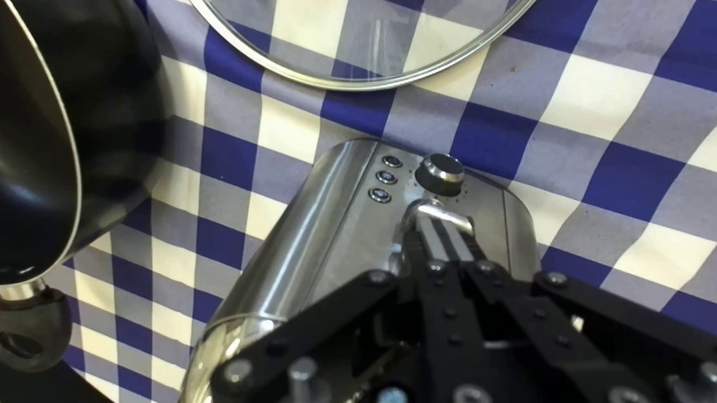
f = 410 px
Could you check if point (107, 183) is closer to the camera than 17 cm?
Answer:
No.
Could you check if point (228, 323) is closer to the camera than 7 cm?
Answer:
No.
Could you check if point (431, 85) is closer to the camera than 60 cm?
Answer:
Yes.
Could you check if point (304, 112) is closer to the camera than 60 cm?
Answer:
Yes.
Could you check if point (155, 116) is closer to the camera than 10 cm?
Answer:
No.
